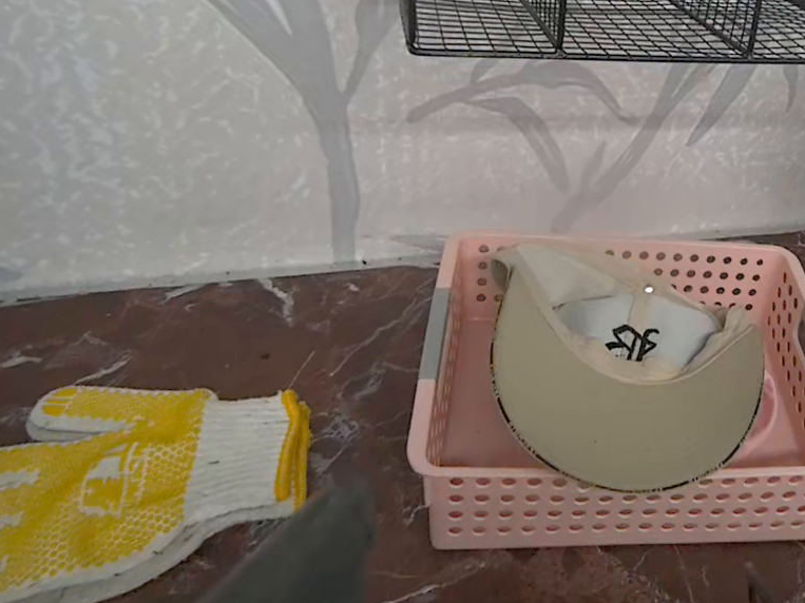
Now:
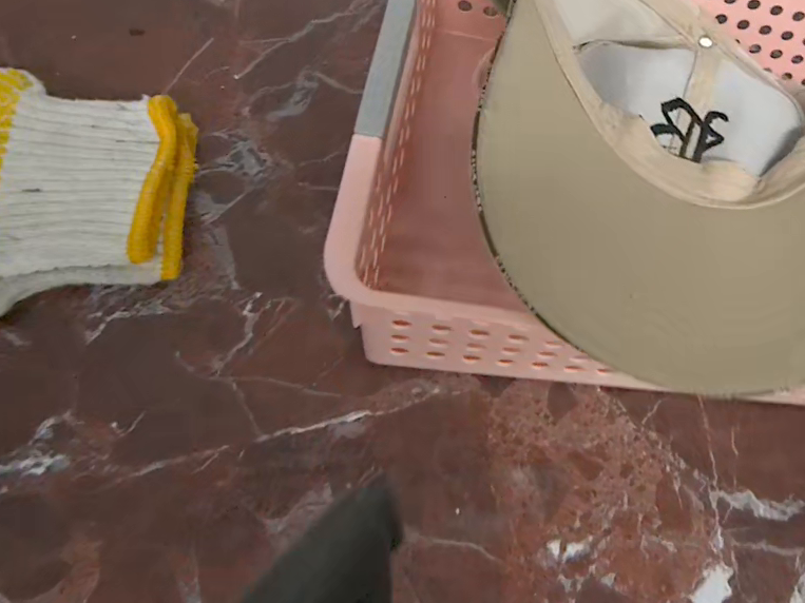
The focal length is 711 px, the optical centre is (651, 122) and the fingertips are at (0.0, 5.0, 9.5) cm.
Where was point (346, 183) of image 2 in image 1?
[416, 410]
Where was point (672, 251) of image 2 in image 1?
[625, 412]
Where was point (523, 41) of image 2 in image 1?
[516, 301]
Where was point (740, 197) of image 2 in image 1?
[668, 377]
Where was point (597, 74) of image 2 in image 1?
[568, 318]
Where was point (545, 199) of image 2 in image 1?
[541, 393]
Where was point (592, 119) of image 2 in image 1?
[566, 344]
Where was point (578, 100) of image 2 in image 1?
[556, 335]
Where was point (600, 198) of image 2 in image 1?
[574, 387]
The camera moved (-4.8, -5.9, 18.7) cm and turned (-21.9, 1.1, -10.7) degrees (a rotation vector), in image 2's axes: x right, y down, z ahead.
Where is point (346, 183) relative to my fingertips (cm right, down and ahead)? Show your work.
Same point in image 1: (416, 410)
Lens distortion: small, but non-square pixels can throw off triangulation
Depth ≈ 26.5 cm
Right of the camera ≈ -11.4 cm
Down from the camera ≈ 2.1 cm
Offset = (right, down, depth) − fingertips = (-11.4, 2.1, 26.5) − (0.0, 5.0, 9.5) = (-11.4, -2.9, 17.0) cm
Between the fingers? no
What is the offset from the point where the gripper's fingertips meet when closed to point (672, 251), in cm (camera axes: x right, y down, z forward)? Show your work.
Same point in image 1: (625, 412)
Lens distortion: small, but non-square pixels can throw off triangulation
Depth ≈ 27.1 cm
Right of the camera ≈ 0.8 cm
Down from the camera ≈ 4.6 cm
Offset = (right, down, depth) − fingertips = (0.8, 4.6, 27.1) − (0.0, 5.0, 9.5) = (0.8, -0.4, 17.6) cm
Between the fingers? no
